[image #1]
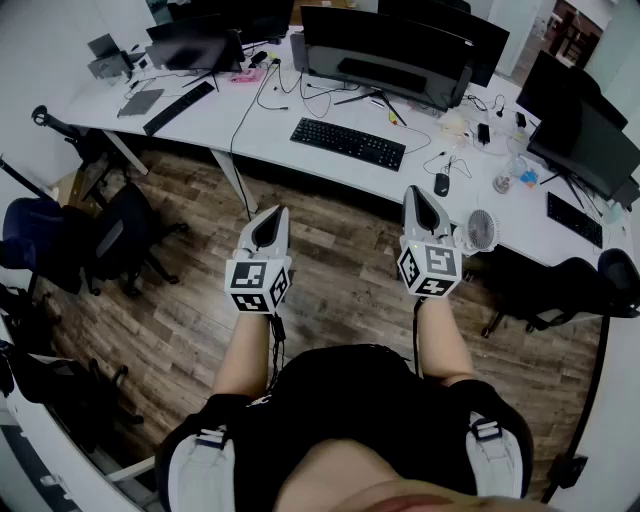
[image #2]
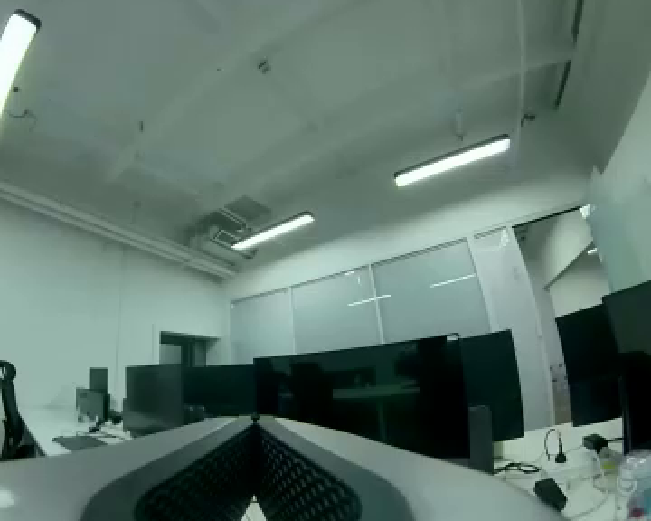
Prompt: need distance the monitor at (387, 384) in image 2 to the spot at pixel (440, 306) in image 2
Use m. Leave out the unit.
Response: 2.55

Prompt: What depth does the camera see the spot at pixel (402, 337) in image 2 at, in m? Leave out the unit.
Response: 3.01

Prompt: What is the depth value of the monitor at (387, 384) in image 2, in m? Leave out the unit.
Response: 0.65

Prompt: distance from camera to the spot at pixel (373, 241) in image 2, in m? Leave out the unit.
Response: 3.50

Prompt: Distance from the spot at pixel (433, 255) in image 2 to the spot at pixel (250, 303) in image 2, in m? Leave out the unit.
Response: 2.64

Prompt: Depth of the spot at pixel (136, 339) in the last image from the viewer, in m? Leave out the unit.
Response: 2.73

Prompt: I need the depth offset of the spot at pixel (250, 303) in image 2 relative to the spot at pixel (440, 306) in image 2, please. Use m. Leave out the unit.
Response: 1.09

